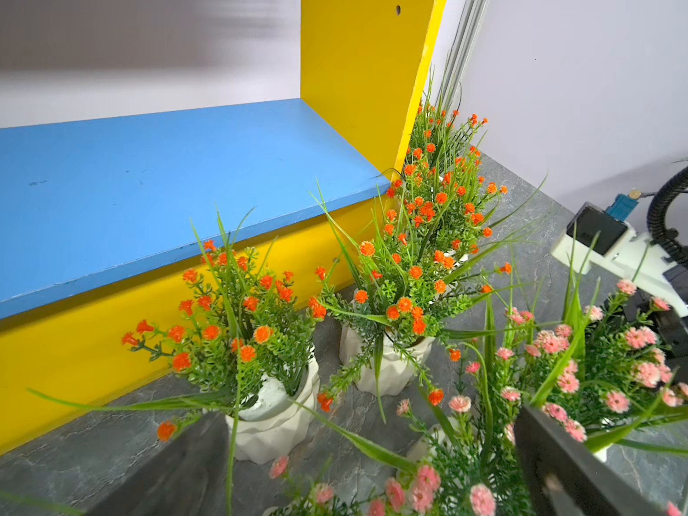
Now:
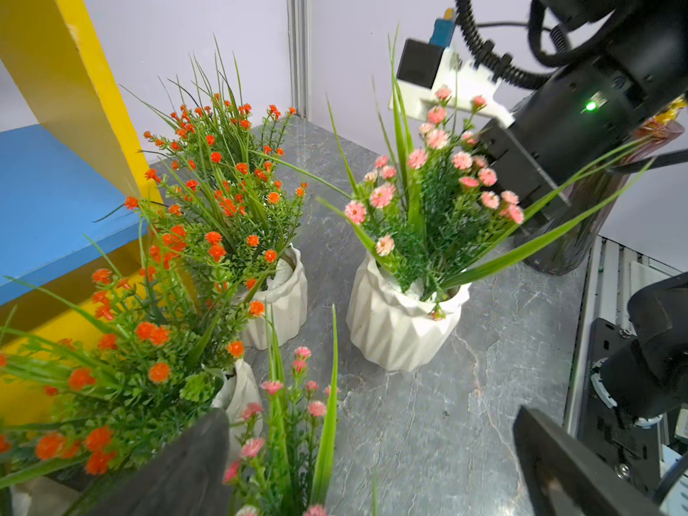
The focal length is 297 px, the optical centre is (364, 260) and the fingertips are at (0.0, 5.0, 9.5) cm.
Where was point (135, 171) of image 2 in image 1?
[400, 148]
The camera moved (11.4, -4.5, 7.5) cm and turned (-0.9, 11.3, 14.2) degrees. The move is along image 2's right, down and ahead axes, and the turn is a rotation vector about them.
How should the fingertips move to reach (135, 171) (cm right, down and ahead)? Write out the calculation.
Match in image 1: (400, 148)
Lens distortion: small
Without the rotation = (400, 148) rotated by (0.9, -11.3, -14.2) degrees = (312, 144)
Disparity in x = 312 - 135 = 177 px
Pixels from centre = 312 - 364 = -52 px
Depth = (focal length * move right - pixels from centre * move ahead) / disparity = (297 * 11.4 - (-52) * 7.5) / 177 = (3385.8 - (-390)) / 177 = 3775.8 / 177 = 21.3 cm
Right of the camera: about -16.5 cm
Down from the camera: about -6.0 cm
From the fingertips = (right, down, depth) - fingertips = (-16.5, -6.0, 21.3) - (0.0, 5.0, 9.5) = (-16.5, -11.0, 11.8) cm
Would closing now pinch that exact spot? no
